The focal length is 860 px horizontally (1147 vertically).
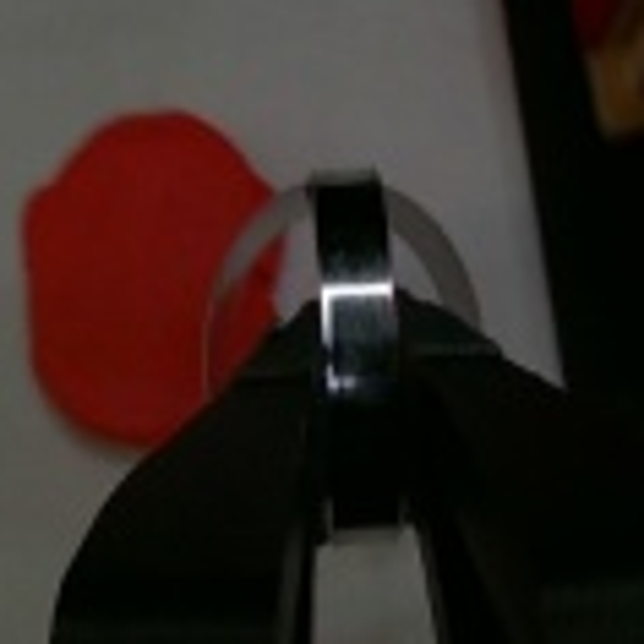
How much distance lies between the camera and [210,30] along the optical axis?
0.868ft

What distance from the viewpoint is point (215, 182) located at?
237mm

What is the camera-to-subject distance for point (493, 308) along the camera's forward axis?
9.84 inches

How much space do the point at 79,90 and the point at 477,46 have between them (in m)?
0.125

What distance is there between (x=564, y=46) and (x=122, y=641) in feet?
0.737

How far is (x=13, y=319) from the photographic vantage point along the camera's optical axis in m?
0.254

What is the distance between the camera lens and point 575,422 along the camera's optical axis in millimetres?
96

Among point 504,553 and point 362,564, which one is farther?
point 362,564

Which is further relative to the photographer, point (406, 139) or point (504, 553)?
point (406, 139)

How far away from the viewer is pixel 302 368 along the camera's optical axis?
0.114 metres

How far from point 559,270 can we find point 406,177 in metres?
0.049

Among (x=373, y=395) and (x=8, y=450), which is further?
(x=8, y=450)

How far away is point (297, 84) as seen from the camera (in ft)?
0.857

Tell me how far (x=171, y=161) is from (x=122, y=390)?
4.9 centimetres

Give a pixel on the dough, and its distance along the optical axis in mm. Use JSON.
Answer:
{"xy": [150, 275], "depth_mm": 235}

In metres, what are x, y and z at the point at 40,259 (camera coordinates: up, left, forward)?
(0.013, 0.079, 0.237)

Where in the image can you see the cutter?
[373, 253]

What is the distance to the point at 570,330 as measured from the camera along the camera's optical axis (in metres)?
0.248

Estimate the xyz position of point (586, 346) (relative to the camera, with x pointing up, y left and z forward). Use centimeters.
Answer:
(-0.5, -7.6, 24.8)
